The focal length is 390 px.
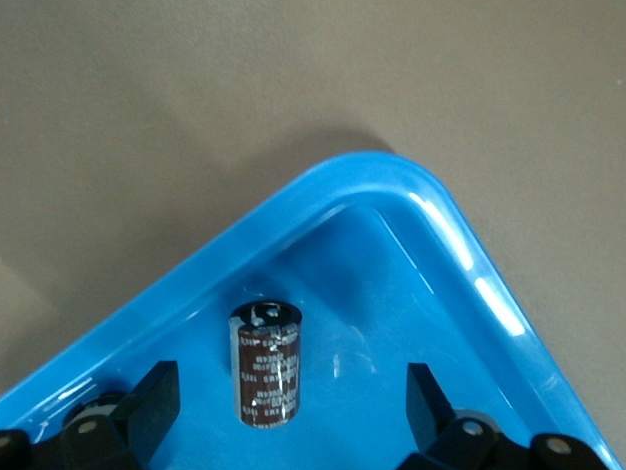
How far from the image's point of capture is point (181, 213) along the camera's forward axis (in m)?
0.167

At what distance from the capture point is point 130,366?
0.603ft

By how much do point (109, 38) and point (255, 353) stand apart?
13.3cm

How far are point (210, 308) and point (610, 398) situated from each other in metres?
0.205

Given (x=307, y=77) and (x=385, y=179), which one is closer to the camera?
(x=385, y=179)

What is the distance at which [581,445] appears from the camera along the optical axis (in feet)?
0.309

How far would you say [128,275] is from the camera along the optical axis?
0.174 metres

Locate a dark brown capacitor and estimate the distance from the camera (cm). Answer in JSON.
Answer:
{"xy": [265, 365], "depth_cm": 15.1}

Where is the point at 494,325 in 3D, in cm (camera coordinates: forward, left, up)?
(14.9, -7.0, -3.5)

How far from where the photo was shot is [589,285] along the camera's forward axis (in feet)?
0.581

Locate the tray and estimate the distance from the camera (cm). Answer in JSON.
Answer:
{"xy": [394, 174], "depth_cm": 13.0}

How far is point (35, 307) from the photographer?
178 millimetres

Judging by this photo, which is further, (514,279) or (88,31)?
(514,279)

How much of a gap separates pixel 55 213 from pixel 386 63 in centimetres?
15.2

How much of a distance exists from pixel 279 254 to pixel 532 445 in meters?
0.111

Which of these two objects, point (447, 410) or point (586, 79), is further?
point (586, 79)

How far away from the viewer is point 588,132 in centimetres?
15.8

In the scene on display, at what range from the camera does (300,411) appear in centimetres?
19.2

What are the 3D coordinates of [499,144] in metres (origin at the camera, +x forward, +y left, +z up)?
(0.159, -0.077, 0.038)
